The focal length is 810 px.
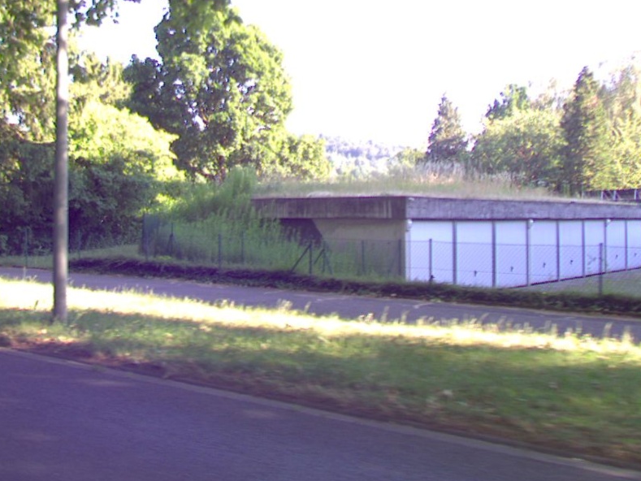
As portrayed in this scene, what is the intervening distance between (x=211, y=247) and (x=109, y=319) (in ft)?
36.5

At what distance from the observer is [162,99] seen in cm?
4732

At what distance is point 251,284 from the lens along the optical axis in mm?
17719

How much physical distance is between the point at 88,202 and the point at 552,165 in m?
60.9

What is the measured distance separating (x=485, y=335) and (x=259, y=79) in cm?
3635

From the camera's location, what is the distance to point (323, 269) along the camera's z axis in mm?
19285

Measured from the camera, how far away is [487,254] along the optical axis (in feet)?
83.6

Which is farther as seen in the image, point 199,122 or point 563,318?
point 199,122

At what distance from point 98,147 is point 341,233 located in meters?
11.9

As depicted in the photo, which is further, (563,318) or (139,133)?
(139,133)

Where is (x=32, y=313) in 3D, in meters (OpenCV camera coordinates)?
(-3.67, 0.91, 10.05)

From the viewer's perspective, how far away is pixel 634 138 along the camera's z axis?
70.5 meters

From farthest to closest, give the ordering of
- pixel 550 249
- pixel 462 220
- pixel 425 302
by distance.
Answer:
pixel 550 249, pixel 462 220, pixel 425 302

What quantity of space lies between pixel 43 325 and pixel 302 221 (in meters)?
14.5

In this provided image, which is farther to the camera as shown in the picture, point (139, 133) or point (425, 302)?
point (139, 133)

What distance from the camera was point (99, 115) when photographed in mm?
32038

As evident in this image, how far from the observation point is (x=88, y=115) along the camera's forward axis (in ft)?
99.3

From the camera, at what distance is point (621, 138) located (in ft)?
217

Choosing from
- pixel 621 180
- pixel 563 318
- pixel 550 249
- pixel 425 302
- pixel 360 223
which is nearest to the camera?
pixel 563 318

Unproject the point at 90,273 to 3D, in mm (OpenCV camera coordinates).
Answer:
(-5994, 837, 20680)

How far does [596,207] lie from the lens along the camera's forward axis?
109 ft

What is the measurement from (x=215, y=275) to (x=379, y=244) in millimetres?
5206

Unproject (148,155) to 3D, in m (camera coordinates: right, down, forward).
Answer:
(-6.71, -3.20, 30.84)
